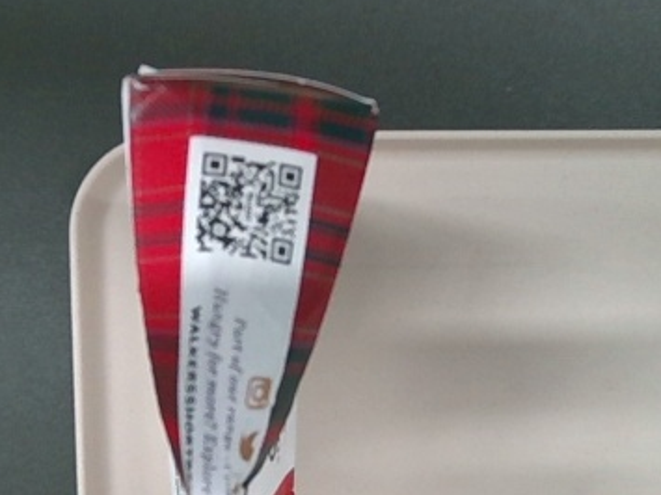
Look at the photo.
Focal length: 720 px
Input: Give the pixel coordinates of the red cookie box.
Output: [244, 291]
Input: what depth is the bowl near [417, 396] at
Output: No bowl in this image
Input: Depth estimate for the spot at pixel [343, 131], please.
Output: Approximately 10cm
